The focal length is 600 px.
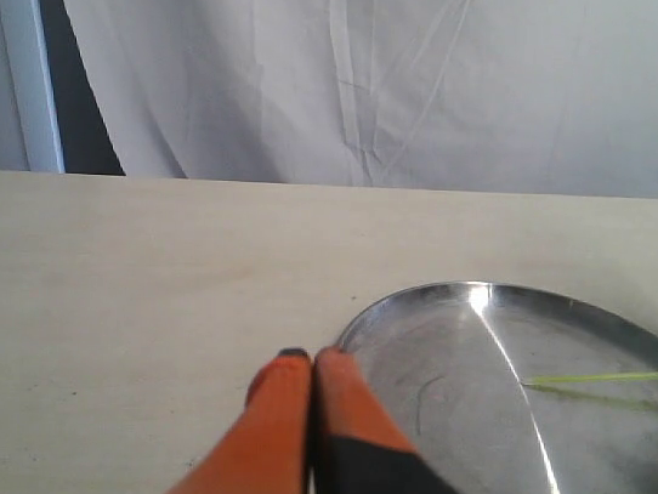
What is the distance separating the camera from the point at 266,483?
0.235ft

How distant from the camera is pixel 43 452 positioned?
34.0cm

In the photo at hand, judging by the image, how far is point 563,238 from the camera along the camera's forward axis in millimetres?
618

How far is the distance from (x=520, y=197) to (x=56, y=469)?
0.558 meters

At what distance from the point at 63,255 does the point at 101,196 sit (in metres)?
0.124

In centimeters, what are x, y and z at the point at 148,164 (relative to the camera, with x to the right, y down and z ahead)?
(-25.7, -11.8, 84.2)

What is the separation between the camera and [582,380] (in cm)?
42.6

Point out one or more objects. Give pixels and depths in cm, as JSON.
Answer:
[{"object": "stick", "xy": [608, 378], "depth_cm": 42.9}, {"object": "plate", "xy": [408, 301], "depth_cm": 47.1}]

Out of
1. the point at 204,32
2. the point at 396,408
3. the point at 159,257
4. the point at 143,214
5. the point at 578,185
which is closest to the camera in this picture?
the point at 396,408

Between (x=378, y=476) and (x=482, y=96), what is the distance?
0.782 m

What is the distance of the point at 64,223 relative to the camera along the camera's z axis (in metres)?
0.570

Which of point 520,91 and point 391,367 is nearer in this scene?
point 391,367

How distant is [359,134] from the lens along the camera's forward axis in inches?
32.33

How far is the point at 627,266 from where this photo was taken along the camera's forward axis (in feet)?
1.890

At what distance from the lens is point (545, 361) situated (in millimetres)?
441

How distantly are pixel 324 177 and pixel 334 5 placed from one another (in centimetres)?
23.0

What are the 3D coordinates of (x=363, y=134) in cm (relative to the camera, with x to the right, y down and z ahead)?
(4.8, -15.6, 82.1)

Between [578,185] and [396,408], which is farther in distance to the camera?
[578,185]
